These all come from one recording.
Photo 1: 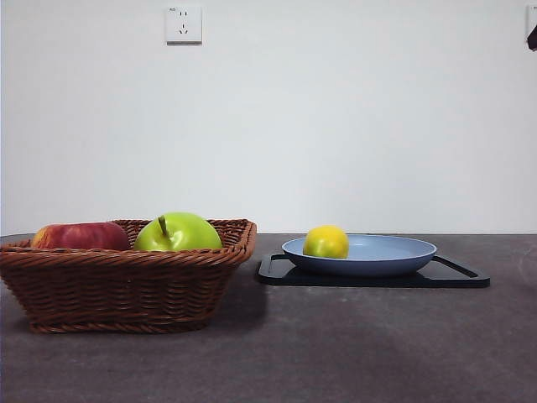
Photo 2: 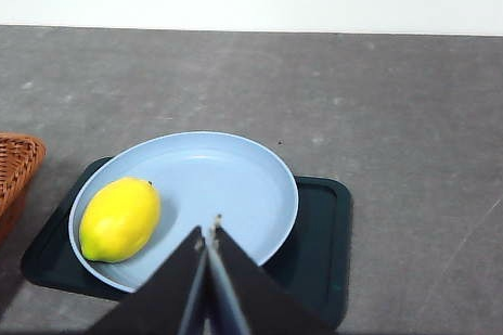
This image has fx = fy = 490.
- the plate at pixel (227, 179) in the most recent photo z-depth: 46.9 cm
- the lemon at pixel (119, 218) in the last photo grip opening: 5.8 cm
